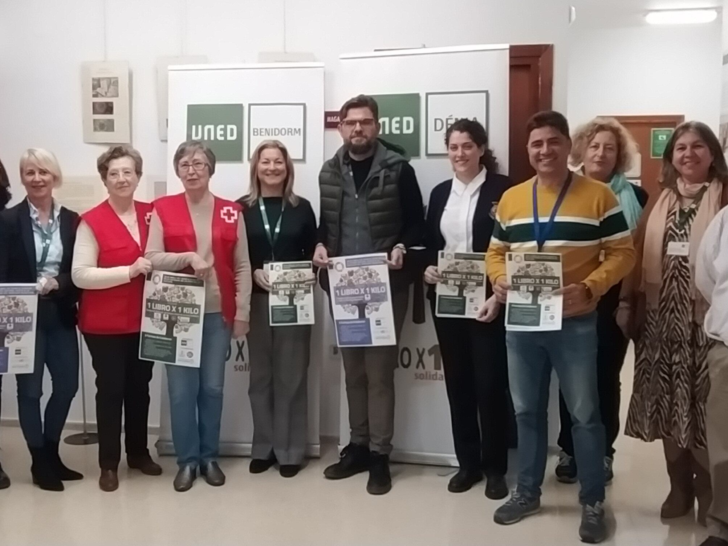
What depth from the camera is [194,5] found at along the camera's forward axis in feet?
14.6

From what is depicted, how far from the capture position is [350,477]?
3.87m

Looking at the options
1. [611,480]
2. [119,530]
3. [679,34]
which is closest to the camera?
[119,530]

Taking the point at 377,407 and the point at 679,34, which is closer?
the point at 377,407

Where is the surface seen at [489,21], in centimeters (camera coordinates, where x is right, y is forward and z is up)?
(64, 420, 129)

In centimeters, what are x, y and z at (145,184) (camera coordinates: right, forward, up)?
(-122, 450, 49)

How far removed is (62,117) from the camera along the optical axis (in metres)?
4.58

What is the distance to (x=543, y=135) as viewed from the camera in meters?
3.04

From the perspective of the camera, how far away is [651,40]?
8371 millimetres

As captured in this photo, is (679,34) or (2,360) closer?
(2,360)

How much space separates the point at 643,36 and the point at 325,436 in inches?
236

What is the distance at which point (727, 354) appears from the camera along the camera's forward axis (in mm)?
2875

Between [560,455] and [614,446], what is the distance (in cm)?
64

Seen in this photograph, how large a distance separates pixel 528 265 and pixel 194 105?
2.02 m

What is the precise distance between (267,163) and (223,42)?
1.15 meters

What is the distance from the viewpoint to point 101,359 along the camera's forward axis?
142 inches

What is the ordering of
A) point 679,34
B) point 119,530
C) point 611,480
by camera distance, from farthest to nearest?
point 679,34 → point 611,480 → point 119,530

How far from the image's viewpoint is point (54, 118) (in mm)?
4591

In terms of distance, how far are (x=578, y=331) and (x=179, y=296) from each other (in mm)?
1675

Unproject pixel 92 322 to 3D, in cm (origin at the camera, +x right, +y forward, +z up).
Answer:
(-120, 355, -22)

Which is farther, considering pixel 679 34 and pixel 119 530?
pixel 679 34

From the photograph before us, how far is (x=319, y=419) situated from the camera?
4284mm

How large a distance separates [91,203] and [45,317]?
1181mm
